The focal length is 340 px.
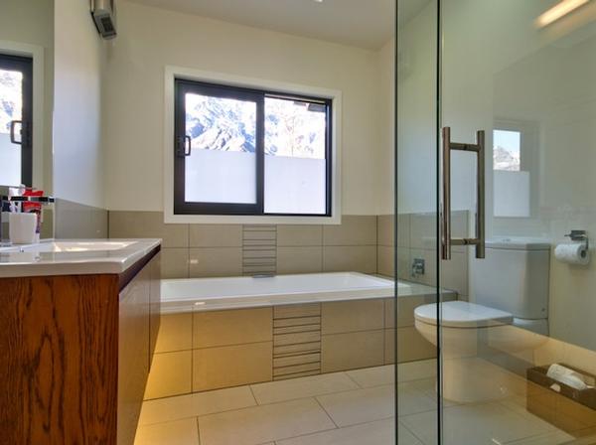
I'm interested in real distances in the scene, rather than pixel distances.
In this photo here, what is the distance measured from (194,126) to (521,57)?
2.29 metres

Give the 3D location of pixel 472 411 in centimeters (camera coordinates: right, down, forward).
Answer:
(85, 92, 164)

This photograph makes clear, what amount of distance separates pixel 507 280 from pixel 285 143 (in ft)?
6.72

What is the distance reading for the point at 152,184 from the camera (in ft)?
8.51

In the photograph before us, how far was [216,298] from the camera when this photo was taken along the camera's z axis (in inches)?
73.7

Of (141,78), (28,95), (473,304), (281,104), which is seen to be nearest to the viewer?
(28,95)

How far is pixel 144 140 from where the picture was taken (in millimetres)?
2578

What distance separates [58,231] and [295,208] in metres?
1.91

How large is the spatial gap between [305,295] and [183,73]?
1.97 meters

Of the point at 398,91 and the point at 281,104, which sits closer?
the point at 398,91

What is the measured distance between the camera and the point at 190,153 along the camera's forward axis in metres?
2.73

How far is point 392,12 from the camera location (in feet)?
8.57

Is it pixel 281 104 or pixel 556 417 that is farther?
pixel 281 104

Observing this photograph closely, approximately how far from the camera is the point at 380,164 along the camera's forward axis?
3238 mm

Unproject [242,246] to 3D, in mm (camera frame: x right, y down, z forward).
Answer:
(-457, 202, 2783)

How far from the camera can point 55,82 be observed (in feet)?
4.94

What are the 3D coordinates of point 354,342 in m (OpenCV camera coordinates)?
(0.36, 0.77, 2.16)

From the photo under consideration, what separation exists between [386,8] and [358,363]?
259 cm

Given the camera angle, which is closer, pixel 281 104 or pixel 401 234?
pixel 401 234

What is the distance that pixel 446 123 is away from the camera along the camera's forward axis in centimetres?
215

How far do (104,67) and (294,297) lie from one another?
2128 mm

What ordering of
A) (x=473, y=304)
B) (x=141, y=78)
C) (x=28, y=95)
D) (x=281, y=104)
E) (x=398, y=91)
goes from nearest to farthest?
(x=28, y=95), (x=398, y=91), (x=473, y=304), (x=141, y=78), (x=281, y=104)

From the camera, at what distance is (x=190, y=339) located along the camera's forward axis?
71.4 inches
